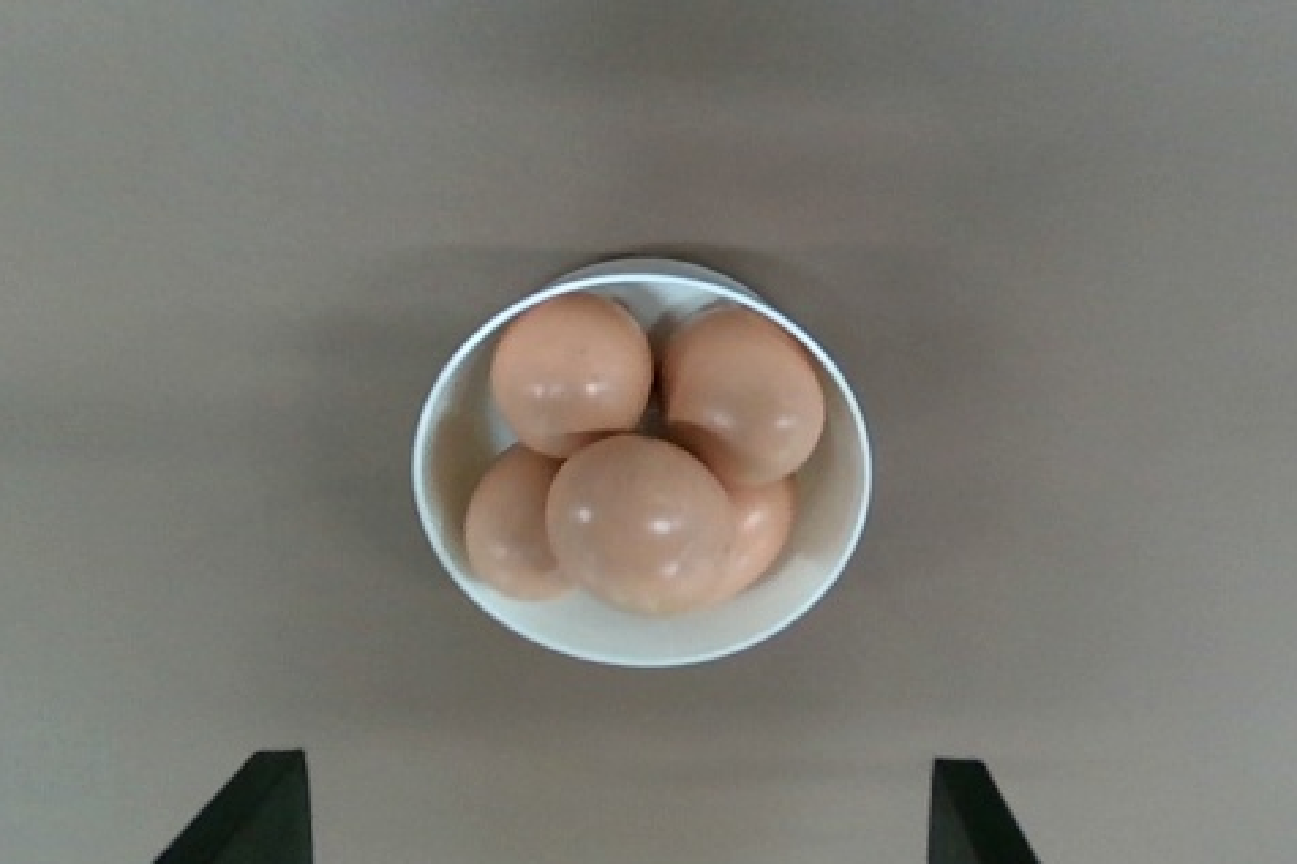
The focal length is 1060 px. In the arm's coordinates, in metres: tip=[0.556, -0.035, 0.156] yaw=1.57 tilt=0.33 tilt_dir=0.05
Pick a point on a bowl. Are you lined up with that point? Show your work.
Bowl: at (638, 647)
Where the gripper would land: (641, 477)
Gap right in the picture ≈ -0.003 m
Gap up in the picture ≈ -0.069 m
Picture right, in the arm's axes = (cos(yaw), sin(yaw)) = (cos(1.57), sin(1.57)) = (0.001, 1.000)
Picture up, in the arm's axes = (-sin(yaw), cos(yaw)) = (-1.000, 0.001)
Move = gap right × picture right + gap up × picture up = -0.003 × (0.001, 1.000) + (-0.069) × (-1.000, 0.001) = (0.069, -0.003) m
Goal = tip + move = (0.556, -0.035) + (0.069, -0.003) = (0.625, -0.038) m
Length of the move = √(0.069² + (-0.003)²) = 0.069 m
Lined up (within 0.02 m)? 0.069 ≥ 0.02, so no
